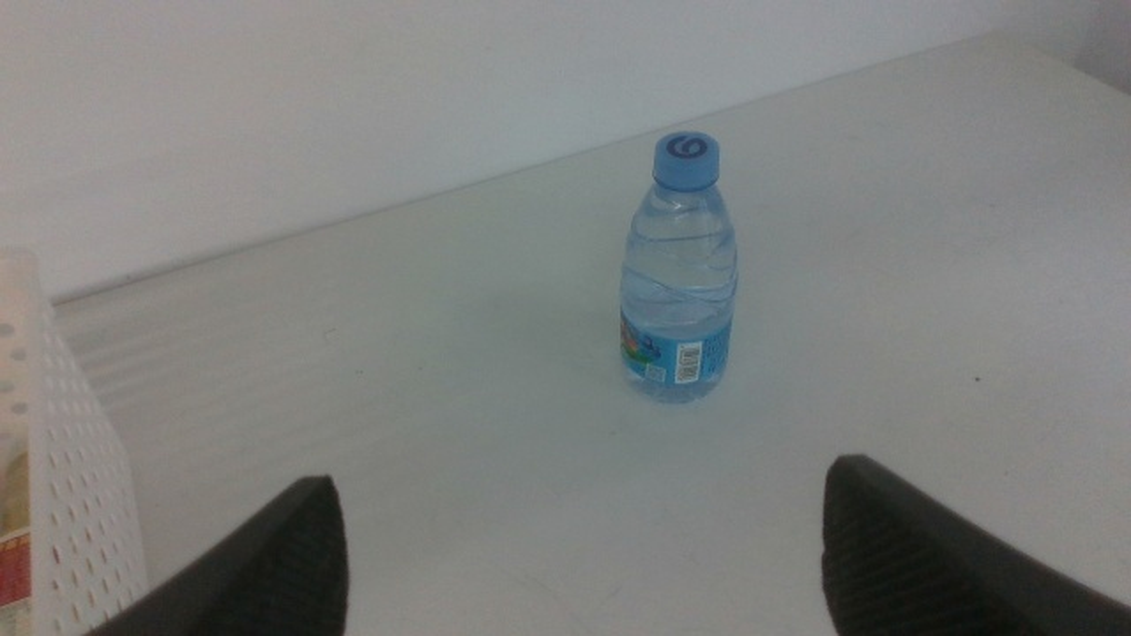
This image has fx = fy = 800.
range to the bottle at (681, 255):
39.4 centimeters.
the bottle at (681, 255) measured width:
5.9 centimeters.
